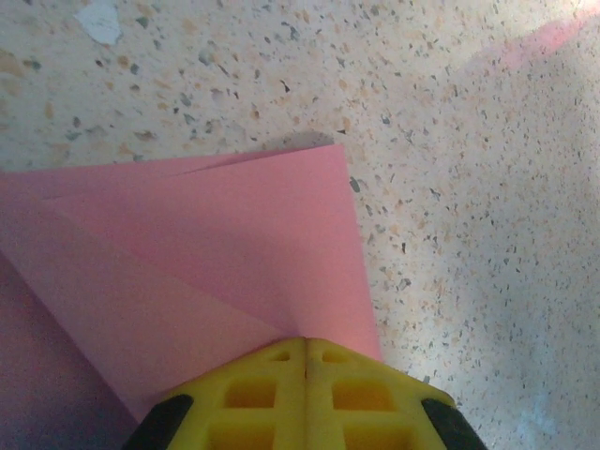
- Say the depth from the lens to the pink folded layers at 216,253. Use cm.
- Roughly 9.1 cm.
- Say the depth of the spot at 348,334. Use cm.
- Roughly 10.8 cm.
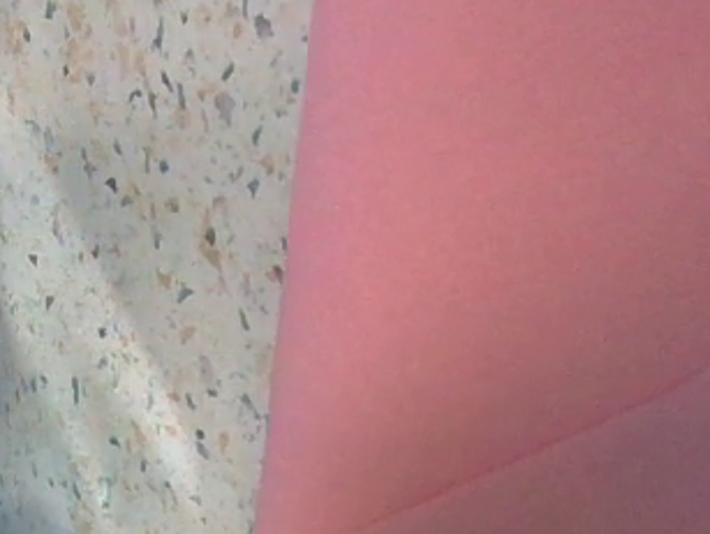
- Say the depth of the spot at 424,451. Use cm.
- Roughly 7.7 cm.
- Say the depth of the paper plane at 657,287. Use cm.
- Roughly 6.0 cm.
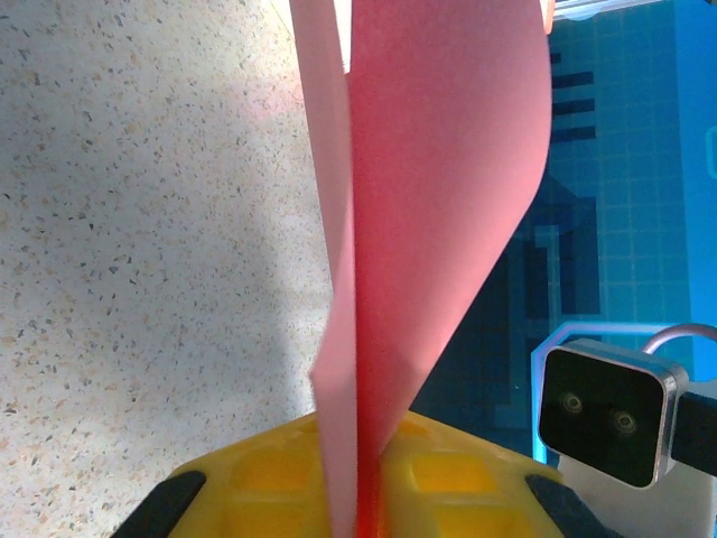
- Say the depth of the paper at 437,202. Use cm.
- Roughly 7.3 cm.
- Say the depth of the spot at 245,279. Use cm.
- Roughly 29.2 cm.
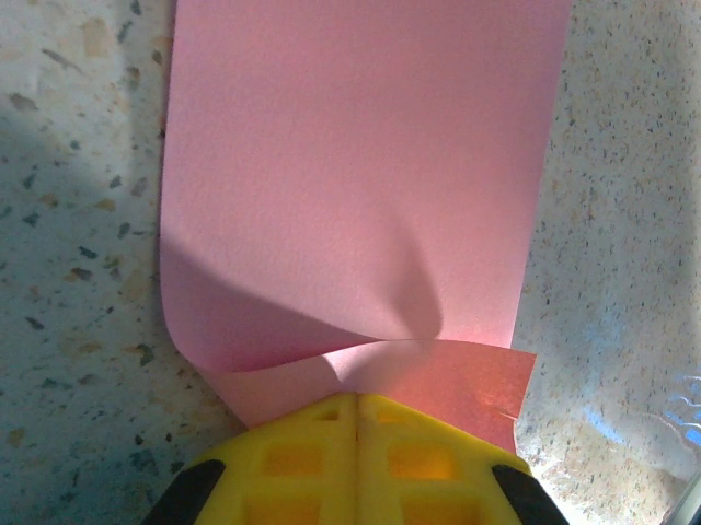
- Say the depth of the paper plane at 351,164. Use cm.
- Roughly 8.6 cm.
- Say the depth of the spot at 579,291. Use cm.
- Roughly 15.4 cm.
